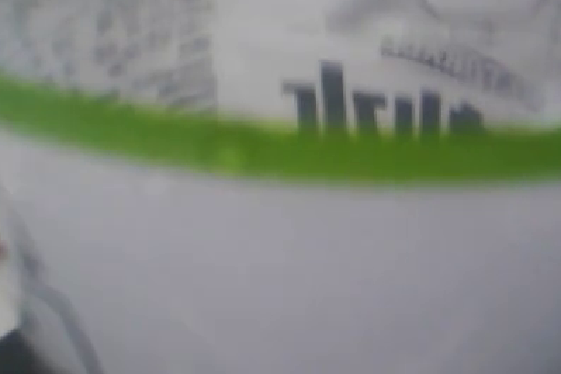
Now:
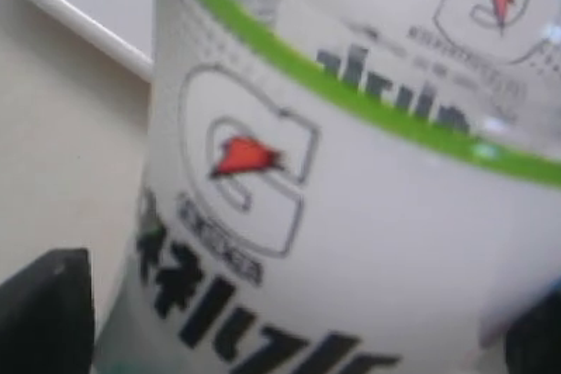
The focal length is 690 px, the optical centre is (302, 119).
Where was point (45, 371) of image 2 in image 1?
on the gripper
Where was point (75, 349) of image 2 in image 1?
on the gripper
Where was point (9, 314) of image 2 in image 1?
on the gripper
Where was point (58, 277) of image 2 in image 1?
on the gripper
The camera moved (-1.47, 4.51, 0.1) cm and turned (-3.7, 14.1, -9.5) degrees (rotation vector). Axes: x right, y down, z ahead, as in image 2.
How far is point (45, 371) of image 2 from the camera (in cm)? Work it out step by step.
In image 1: it moves with the camera, so can't triangulate
Estimated depth: about 9.9 cm
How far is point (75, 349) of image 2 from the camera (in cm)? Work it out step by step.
In image 1: it moves with the camera, so can't triangulate
Estimated depth: about 10.9 cm
